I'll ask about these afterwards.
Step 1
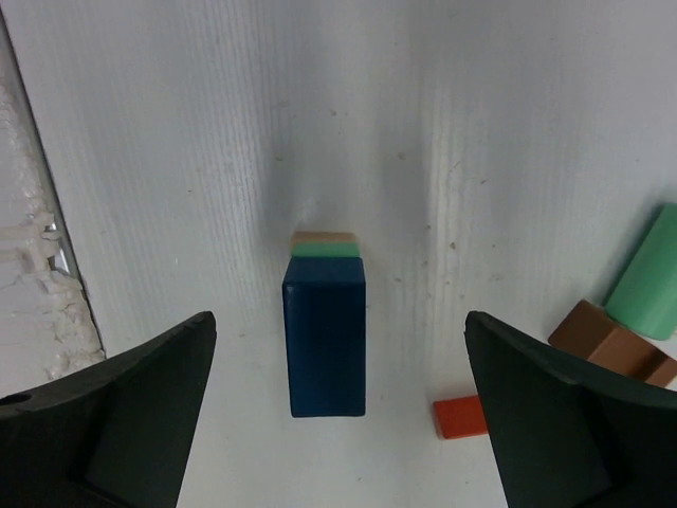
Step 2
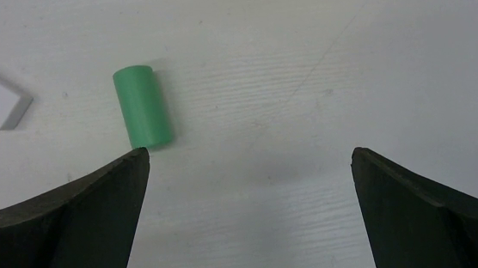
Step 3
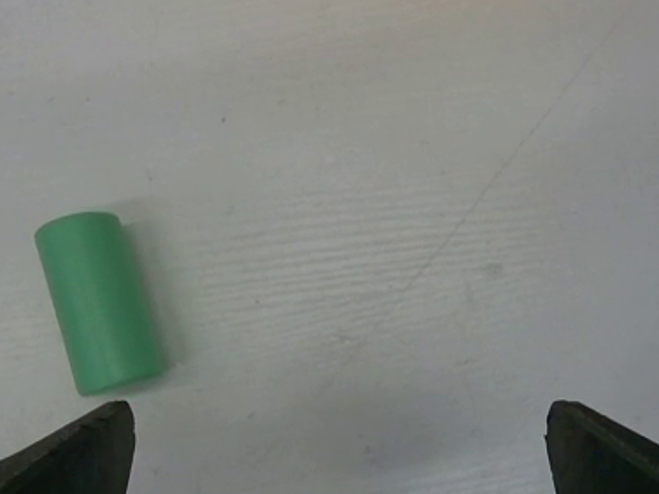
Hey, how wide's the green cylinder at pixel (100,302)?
0.031m
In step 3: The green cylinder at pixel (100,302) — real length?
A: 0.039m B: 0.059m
B
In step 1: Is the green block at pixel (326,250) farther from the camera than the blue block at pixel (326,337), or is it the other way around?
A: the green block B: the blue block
A
